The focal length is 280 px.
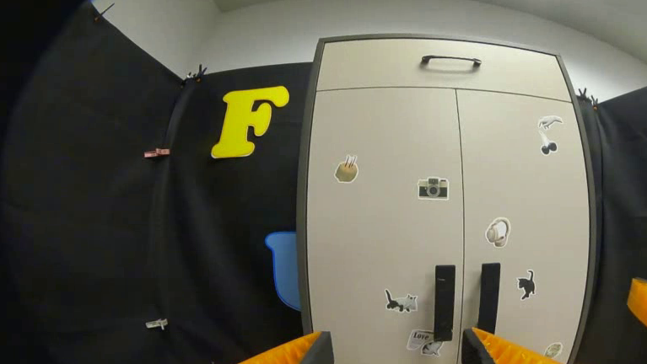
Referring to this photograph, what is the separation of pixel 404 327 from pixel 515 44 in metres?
0.748

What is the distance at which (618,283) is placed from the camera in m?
0.436

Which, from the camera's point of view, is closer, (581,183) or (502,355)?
(502,355)

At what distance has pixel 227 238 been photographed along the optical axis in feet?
2.959

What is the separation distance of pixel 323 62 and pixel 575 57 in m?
1.555

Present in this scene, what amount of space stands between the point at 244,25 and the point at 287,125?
87.0 cm

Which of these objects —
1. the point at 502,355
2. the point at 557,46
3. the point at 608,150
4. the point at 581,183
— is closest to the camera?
the point at 502,355

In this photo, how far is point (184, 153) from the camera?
96.0cm

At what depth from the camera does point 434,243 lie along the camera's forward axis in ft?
1.331

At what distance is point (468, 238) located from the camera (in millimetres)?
393

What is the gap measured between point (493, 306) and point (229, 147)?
0.971 meters

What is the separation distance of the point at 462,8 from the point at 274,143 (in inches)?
52.88

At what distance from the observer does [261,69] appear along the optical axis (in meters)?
1.062

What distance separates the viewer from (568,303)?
311 millimetres

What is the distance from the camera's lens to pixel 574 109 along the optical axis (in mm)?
381

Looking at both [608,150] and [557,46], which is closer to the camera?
[608,150]

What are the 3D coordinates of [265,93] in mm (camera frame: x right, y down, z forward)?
(-248, -394, 1015)

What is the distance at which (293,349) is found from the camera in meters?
0.122

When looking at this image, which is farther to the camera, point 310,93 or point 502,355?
point 310,93

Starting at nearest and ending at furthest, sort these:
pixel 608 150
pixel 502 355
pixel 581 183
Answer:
pixel 502 355 < pixel 581 183 < pixel 608 150

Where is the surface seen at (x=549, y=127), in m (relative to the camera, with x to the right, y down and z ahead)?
(0.435, -0.143, 0.390)

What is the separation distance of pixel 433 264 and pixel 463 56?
49.0 centimetres

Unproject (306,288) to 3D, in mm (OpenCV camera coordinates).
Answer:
(-38, 208, 440)
